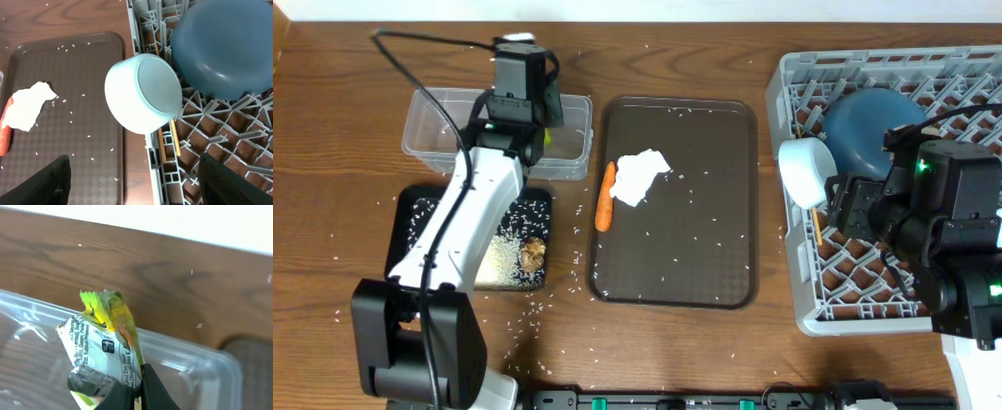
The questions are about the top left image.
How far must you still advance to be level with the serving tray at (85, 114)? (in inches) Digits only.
11
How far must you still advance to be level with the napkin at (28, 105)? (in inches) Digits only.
12
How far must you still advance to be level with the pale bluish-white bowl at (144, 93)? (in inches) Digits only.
5
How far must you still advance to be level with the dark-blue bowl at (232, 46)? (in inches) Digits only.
9
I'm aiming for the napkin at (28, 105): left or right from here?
left
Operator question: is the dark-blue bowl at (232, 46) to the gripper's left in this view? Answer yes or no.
no
